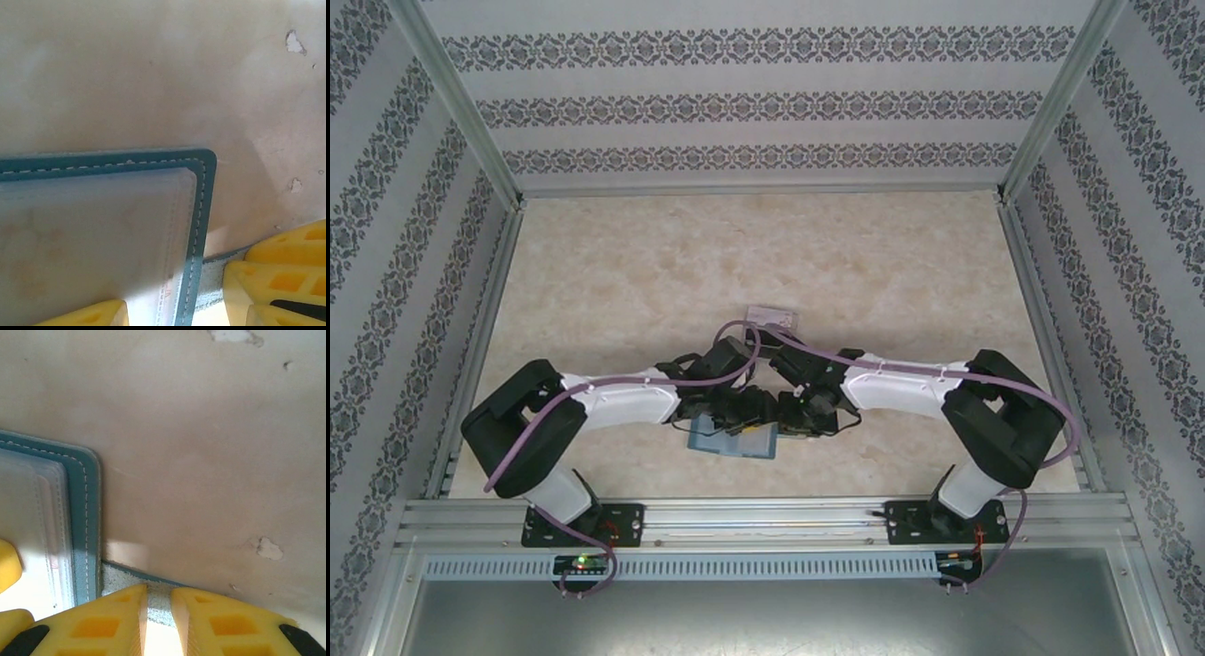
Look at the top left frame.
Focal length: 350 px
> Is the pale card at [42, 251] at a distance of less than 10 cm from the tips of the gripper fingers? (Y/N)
Y.
